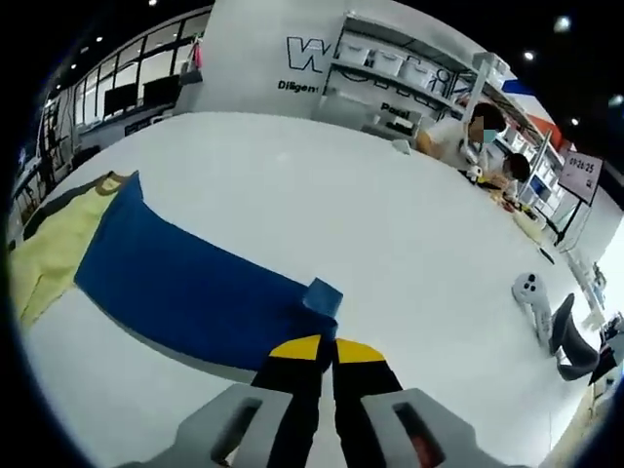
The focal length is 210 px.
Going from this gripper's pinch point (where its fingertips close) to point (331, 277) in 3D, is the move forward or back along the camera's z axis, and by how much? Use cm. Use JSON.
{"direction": "forward", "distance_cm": 6.5}

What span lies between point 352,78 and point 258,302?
104.82 inches

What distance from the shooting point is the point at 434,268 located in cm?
23.4

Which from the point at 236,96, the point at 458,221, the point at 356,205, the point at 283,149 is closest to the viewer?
the point at 356,205

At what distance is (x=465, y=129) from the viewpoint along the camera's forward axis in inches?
35.49

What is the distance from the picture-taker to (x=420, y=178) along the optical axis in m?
0.508

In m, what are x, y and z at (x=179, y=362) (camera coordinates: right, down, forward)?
(-0.101, 0.084, 0.102)

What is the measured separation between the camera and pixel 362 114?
1.525m

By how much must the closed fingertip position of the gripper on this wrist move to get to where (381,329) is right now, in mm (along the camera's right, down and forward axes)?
(39, 17, 33)

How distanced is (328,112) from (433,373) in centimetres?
192.6

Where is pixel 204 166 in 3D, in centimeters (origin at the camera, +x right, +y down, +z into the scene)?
(-21.5, -14.1, 31.0)

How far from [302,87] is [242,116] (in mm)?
1809

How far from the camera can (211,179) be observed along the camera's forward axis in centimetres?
27.9

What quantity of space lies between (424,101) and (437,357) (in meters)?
2.887

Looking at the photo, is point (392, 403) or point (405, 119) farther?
point (405, 119)

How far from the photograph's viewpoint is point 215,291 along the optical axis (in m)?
0.136

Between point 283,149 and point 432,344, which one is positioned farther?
point 283,149

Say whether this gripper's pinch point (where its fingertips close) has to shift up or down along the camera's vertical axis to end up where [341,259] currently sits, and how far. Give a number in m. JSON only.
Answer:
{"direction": "up", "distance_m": 0.039}

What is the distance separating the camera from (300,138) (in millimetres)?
533

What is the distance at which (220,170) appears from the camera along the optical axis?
30.7cm

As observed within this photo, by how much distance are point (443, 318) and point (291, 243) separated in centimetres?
18.0

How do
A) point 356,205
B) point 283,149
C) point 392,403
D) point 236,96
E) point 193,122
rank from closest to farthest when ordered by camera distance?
point 392,403
point 356,205
point 283,149
point 193,122
point 236,96

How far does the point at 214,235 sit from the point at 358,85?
260.0 centimetres

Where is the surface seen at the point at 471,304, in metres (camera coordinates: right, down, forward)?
(0.184, 0.075, 0.200)

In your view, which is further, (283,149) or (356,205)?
(283,149)

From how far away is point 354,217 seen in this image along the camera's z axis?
0.276 meters

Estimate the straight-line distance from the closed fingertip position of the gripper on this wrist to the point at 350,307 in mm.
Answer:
46
